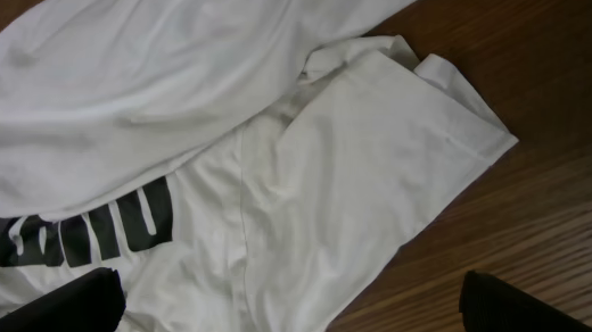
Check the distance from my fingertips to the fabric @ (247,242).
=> 18.2 cm
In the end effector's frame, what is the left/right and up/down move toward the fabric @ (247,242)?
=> 3.3 cm left / 10.2 cm down
